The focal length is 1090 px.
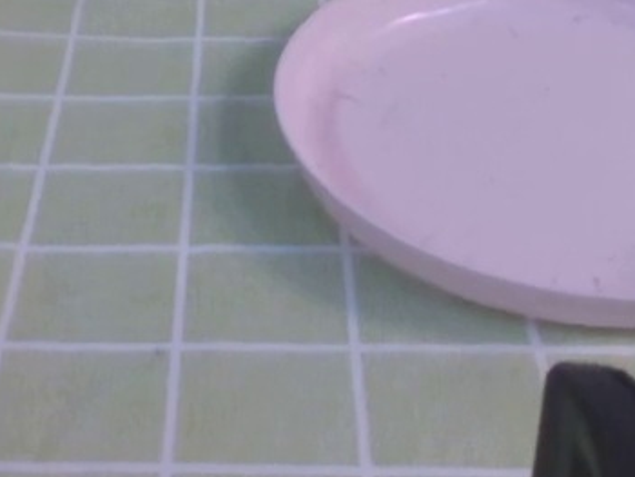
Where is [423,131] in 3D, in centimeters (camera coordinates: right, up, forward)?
(3.5, 3.6, 37.2)

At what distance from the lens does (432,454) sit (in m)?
0.274

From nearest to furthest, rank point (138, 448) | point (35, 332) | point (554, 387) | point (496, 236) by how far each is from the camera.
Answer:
point (554, 387), point (138, 448), point (35, 332), point (496, 236)

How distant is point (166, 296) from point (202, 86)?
109mm

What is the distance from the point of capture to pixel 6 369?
0.945 feet

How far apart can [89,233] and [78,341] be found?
0.150 feet

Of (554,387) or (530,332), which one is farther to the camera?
(530,332)

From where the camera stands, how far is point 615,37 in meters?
0.417

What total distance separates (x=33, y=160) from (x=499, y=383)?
0.168 metres

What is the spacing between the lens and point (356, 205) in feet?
1.111

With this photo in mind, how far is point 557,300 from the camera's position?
29.3cm

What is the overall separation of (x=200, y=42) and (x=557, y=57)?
0.131m

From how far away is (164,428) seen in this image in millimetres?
276

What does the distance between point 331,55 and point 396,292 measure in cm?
11.1

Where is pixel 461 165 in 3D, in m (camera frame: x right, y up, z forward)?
(0.046, 0.023, 0.358)

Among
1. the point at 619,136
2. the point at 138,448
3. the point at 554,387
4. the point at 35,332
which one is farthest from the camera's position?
the point at 619,136

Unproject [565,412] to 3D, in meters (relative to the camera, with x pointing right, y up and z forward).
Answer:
(0.022, -0.016, 0.104)

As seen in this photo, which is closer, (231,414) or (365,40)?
(231,414)

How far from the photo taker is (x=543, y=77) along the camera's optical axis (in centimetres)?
39.7

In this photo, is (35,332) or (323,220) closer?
(35,332)

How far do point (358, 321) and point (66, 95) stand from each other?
14.8cm

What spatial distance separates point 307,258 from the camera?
326 mm

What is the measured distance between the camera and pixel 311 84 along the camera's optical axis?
0.377m
